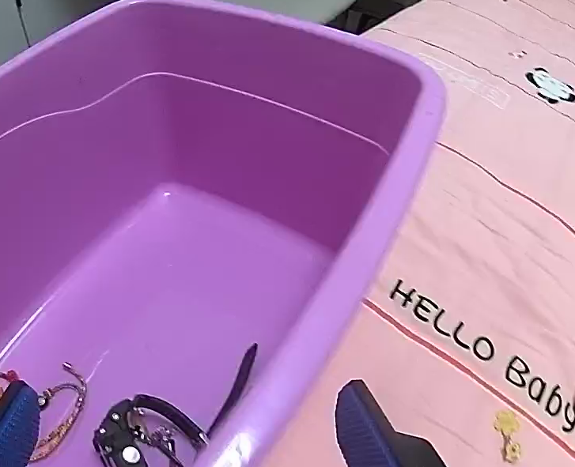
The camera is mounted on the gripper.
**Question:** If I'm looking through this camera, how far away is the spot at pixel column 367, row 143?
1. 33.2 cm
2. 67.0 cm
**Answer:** 1

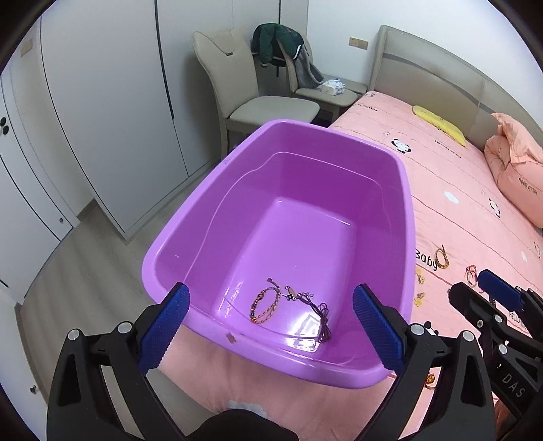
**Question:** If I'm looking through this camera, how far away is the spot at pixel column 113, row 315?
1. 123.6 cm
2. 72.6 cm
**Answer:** 2

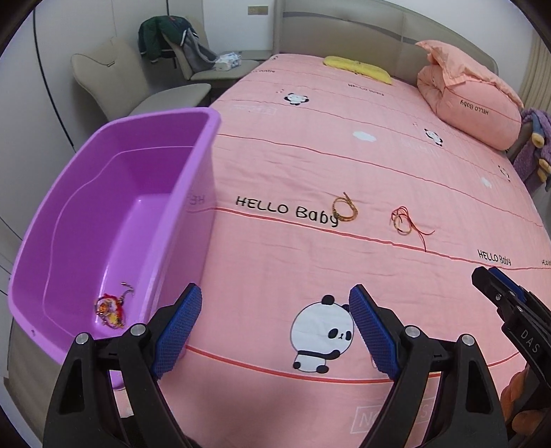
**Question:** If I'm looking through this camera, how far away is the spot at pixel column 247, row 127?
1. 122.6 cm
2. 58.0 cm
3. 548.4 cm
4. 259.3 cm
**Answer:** 2

